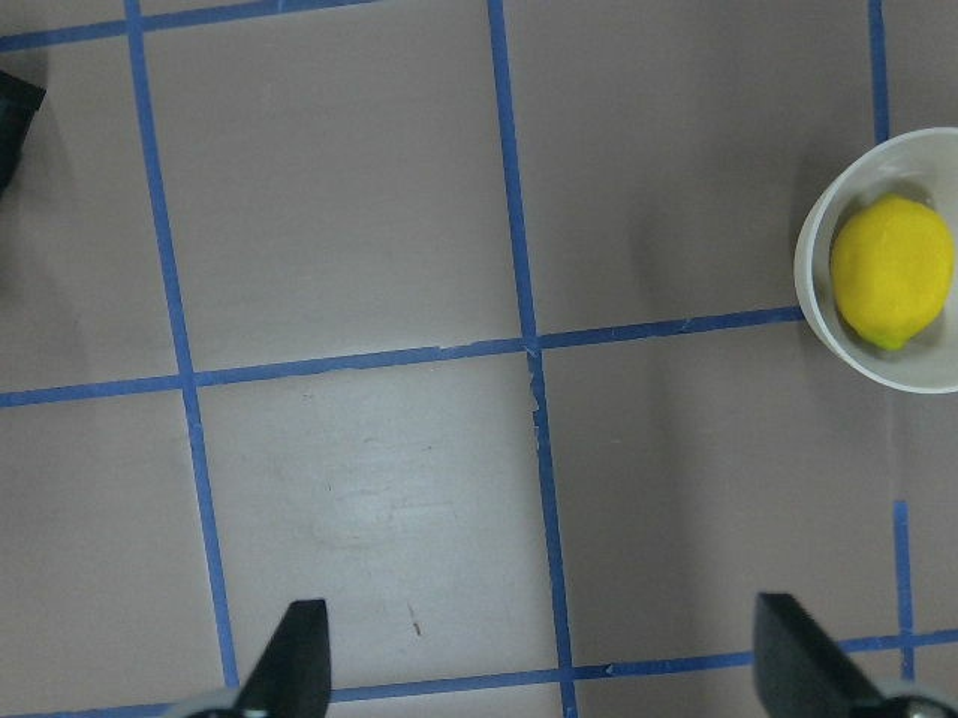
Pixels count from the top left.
my fingertips and the lemon at (x=892, y=253): how far apart? (in millimeters)
Approximately 357mm.
How far do you have to raise or lower the gripper, in its own frame, to point straight at the bowl at (x=913, y=165)? (in millimeters)
149mm up.
how far is the bowl at (x=913, y=165) off the gripper centerline, left or right? (in millimeters)
257mm right.
